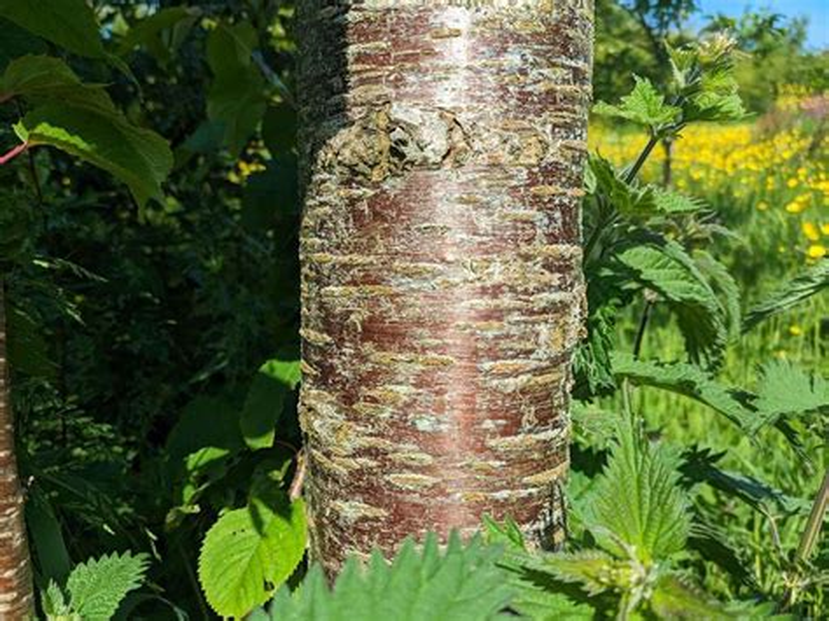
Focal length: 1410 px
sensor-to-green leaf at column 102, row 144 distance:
31 in
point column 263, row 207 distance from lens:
46 in
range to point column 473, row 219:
33 in
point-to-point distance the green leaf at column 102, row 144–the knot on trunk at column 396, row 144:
7 in
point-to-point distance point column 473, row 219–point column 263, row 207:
15 in
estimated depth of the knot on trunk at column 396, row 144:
33 in
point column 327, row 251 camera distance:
34 in
